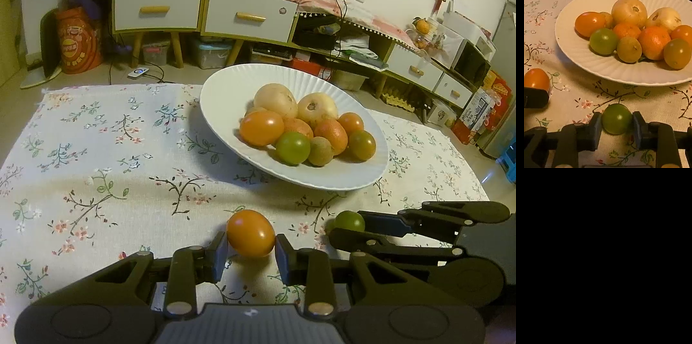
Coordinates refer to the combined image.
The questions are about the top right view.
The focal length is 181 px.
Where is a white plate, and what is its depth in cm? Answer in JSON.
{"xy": [579, 53], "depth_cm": 18.3}
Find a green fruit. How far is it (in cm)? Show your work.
Pixel: (616, 118)
Endpoints: (617, 103), (617, 135)
Size in pixels = 135 − 103 = 32 px
Actual size ≈ 2.8 cm
Depth = focal length × actual size / size in pixels = 181 × 2.8 / 32 = 15.8 cm
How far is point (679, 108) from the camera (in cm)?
16.8
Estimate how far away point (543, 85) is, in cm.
16.6
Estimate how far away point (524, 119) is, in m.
0.167
